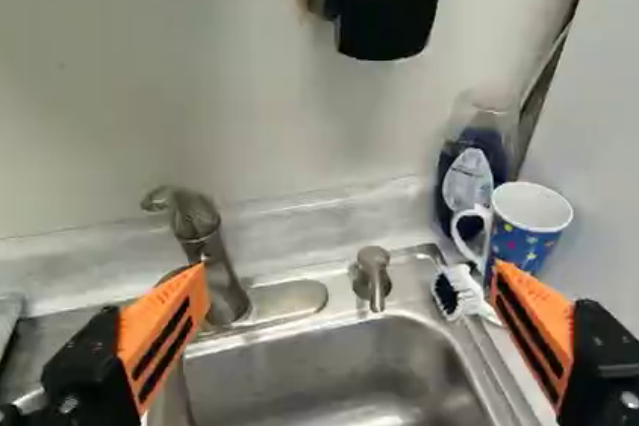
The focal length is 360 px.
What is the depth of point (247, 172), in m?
0.47
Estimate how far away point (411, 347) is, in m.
0.48
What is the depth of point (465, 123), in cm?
45.6
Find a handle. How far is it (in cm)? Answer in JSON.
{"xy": [480, 211], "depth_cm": 43.4}
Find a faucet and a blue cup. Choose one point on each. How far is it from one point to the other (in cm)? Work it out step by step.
Faucet: pixel (370, 275), depth ≈ 47.3 cm
Blue cup: pixel (524, 219), depth ≈ 41.2 cm
Gap across the image ≈ 18.9 cm
Depth gap = 47.3 - 41.2 = 6.1 cm
Distance = sqrt(gap across the image^2 + depth gap^2) = sqrt(18.9^2 + 6.1^2) = 19.9 cm
